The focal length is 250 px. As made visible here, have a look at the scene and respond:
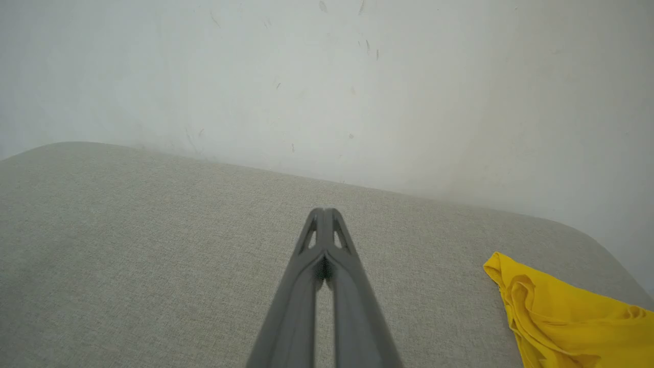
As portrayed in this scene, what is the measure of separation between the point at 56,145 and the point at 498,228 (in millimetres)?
804

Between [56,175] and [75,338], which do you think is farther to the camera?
[56,175]

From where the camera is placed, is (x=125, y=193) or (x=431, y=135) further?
(x=431, y=135)

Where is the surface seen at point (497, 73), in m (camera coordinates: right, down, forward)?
(0.284, -0.181, 0.402)

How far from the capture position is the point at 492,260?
0.910ft

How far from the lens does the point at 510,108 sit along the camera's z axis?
42.2cm

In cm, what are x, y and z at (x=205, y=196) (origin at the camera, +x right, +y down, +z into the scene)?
(-16.8, 1.7, 35.4)

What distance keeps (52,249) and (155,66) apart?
0.43 meters

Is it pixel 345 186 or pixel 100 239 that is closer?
pixel 100 239

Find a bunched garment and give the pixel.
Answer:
[567,317]

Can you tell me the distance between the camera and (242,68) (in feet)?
1.61

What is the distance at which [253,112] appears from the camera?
20.81 inches

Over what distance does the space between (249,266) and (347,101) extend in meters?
0.35

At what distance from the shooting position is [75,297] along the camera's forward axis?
21.4 centimetres

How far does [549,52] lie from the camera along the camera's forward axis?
371 millimetres

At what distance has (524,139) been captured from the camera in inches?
17.36

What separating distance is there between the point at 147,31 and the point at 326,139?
42.5 cm

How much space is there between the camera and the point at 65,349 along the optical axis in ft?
0.59
